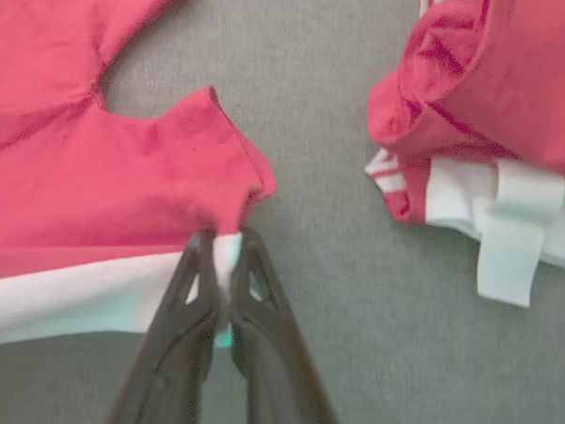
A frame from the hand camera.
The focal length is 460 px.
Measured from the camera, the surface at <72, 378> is eight inches away.
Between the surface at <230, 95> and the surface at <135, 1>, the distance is three inches.
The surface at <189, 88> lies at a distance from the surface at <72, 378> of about six inches.
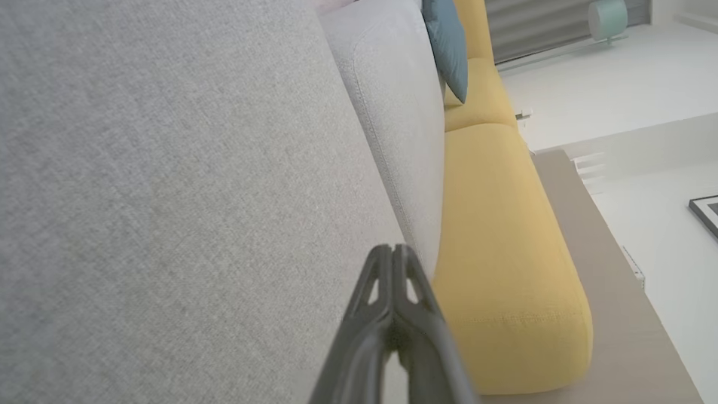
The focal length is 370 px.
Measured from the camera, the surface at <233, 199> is eight inches away.
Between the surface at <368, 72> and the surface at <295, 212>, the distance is eighteen inches.
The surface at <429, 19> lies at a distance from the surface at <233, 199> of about sixty-three inches.
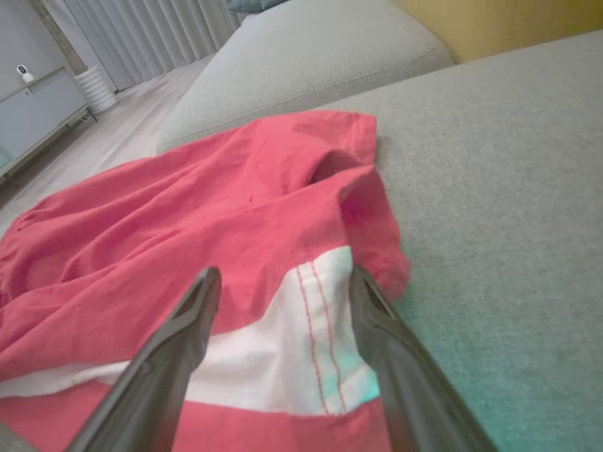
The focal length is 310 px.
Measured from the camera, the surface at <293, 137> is eight inches away.
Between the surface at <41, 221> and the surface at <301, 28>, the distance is twenty-nine inches.
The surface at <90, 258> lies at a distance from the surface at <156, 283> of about three inches.
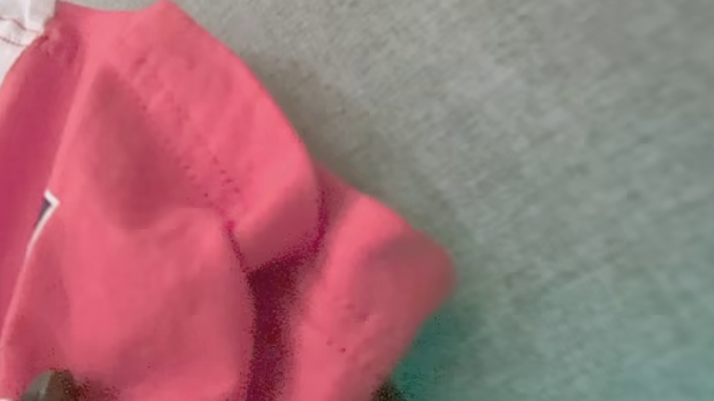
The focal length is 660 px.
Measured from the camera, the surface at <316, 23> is five inches away.
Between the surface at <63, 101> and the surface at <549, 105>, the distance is four inches.
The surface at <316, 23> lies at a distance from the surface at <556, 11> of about two inches.
